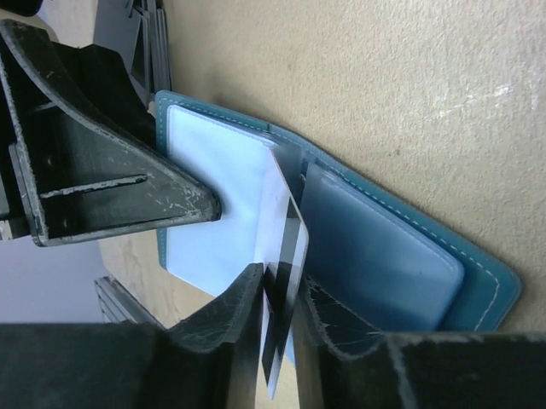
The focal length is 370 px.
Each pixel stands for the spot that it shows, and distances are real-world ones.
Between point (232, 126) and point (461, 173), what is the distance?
0.284ft

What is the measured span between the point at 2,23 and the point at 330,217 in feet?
0.526

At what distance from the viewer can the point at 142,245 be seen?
0.381 metres

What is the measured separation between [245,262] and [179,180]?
0.152 ft

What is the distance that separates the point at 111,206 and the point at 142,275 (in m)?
0.256

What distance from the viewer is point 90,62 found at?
0.199 metres

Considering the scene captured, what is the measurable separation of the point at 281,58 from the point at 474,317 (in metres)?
0.109

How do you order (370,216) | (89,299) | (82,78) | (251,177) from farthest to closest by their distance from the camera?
1. (89,299)
2. (82,78)
3. (251,177)
4. (370,216)

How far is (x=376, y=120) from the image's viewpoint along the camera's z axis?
113 millimetres

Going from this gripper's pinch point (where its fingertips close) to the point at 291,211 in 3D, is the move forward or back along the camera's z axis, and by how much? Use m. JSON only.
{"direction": "back", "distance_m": 0.028}

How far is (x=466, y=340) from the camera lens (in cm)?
3.2

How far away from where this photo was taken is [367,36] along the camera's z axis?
0.356 ft

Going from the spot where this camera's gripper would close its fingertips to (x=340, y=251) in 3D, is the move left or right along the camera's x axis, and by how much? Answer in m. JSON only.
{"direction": "right", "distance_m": 0.022}

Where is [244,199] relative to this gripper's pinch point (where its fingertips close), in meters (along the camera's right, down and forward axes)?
(-0.013, -0.030, 0.006)

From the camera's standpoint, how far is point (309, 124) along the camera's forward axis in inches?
5.41

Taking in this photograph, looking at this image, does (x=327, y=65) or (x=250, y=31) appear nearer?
(x=327, y=65)

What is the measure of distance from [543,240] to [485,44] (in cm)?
4.7

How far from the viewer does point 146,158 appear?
16.5 cm

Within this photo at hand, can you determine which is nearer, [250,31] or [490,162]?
[490,162]

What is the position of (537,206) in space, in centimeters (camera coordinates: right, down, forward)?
(6.0, 0.0, 8.2)

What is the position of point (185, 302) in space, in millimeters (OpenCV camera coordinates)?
(-72, 81, 306)

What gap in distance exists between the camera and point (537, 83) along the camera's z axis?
0.077 meters

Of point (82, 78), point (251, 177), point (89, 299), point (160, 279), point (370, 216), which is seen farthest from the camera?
point (89, 299)

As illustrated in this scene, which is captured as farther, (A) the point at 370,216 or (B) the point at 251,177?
(B) the point at 251,177

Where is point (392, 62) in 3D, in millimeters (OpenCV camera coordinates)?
(34, -40, 104)

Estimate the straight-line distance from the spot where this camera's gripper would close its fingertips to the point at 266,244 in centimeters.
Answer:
1.7

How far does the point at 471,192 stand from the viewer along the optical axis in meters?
0.093
